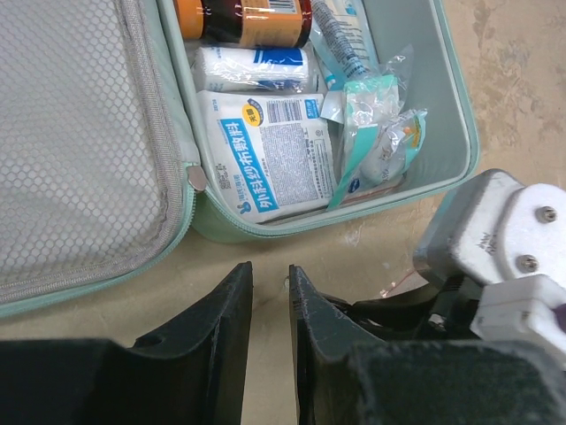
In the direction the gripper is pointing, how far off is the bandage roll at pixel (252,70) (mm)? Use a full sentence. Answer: For the fingertips to be even with the bandage roll at pixel (252,70), the arm must advance 163 millimeters.
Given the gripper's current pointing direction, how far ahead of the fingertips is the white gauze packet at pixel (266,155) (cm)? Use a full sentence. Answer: The forward distance from the fingertips along the gripper's pointing direction to the white gauze packet at pixel (266,155) is 12.4 centimeters.
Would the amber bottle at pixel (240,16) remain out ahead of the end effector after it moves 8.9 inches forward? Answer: no
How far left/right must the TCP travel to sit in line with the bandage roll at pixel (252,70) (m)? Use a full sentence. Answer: Measured left/right from the fingertips, the bandage roll at pixel (252,70) sits 0.017 meters left.
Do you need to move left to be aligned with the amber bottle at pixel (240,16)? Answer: yes
